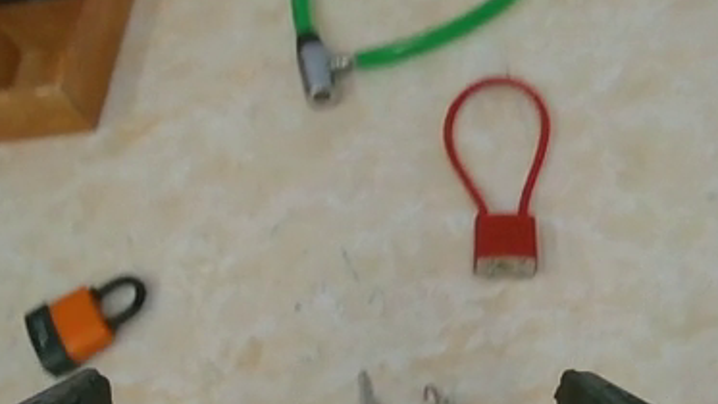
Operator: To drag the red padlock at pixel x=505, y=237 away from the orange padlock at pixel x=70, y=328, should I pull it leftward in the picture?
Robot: No
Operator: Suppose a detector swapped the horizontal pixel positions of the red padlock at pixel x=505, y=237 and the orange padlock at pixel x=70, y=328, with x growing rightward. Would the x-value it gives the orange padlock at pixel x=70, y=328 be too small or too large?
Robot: Too large
